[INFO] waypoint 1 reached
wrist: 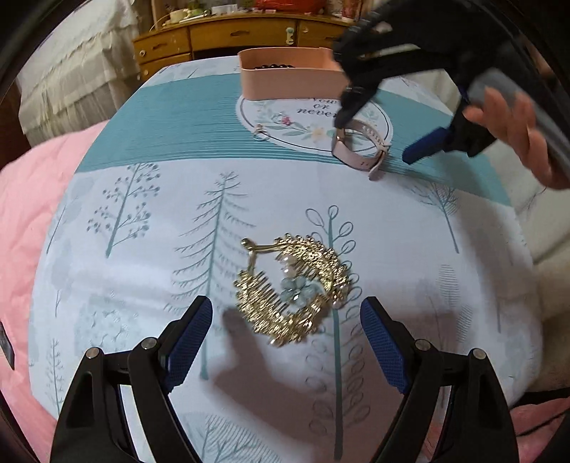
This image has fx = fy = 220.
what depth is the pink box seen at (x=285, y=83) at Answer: The depth is 22.5 centimeters.
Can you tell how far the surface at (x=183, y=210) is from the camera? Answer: 16.3 centimeters or so.
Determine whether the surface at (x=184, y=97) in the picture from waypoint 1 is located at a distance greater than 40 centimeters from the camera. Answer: No.
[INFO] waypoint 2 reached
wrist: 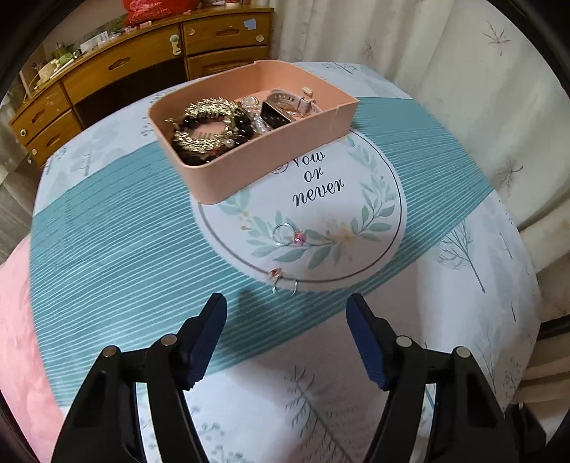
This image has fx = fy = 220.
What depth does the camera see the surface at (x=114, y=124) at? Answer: It's roughly 20.5 centimeters from the lens.
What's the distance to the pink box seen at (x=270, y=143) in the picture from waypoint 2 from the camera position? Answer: Roughly 15.2 centimeters from the viewpoint.
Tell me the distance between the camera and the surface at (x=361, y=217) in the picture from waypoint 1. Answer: Its depth is about 16.8 centimeters.
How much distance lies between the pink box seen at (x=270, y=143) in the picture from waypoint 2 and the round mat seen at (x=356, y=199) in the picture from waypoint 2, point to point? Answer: Around 8.9 centimeters, point to point.
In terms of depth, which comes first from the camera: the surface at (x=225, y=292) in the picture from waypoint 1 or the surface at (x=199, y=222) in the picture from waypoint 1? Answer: The surface at (x=225, y=292) in the picture from waypoint 1, it seems.
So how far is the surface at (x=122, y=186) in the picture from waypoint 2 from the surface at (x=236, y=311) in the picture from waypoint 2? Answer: It comes to 16.3 centimeters.
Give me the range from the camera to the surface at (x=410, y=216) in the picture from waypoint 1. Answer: Depth: 17.3 centimeters.
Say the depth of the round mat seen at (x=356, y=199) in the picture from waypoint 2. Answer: 18.5 centimeters or so.
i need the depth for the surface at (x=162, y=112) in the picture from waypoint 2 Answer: It's roughly 16.6 centimeters from the lens.
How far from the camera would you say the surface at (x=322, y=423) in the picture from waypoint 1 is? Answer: I'd estimate 10.2 centimeters.
